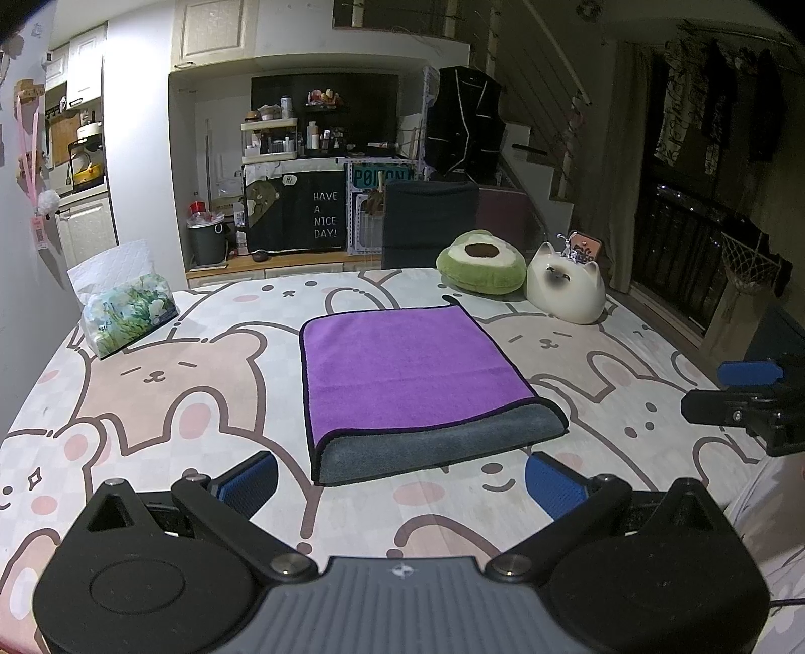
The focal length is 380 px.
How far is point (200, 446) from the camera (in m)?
0.379
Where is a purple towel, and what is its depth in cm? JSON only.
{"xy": [408, 373], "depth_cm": 50.5}
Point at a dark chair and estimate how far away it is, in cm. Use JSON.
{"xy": [430, 222], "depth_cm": 136.2}
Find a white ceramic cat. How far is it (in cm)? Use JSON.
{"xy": [566, 287], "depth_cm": 64.0}
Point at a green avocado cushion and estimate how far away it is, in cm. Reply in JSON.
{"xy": [481, 269], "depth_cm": 67.6}
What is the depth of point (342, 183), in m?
2.024
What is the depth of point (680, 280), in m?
2.318
